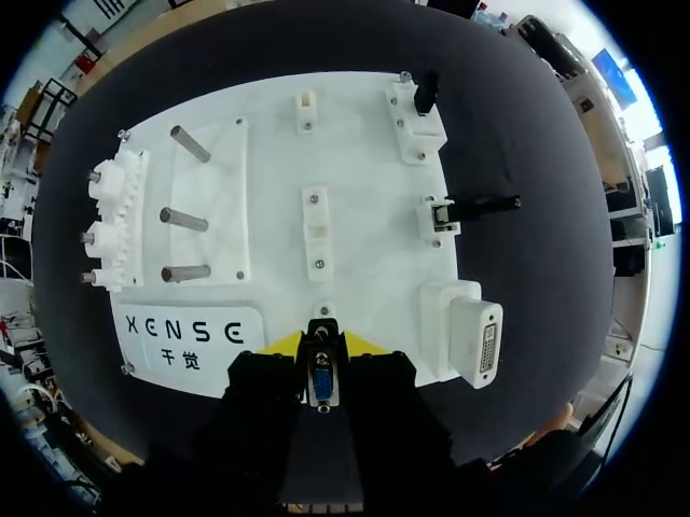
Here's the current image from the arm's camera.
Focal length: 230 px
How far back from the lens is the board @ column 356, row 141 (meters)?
approximately 0.145 meters

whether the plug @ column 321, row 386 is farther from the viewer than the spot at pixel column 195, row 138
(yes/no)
no

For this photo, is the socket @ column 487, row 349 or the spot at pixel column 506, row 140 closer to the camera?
the socket @ column 487, row 349

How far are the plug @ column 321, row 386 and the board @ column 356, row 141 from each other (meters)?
approximately 0.151 meters

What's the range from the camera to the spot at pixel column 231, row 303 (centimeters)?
approximately 13.9 centimeters

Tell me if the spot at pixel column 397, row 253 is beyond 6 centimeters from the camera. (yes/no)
yes

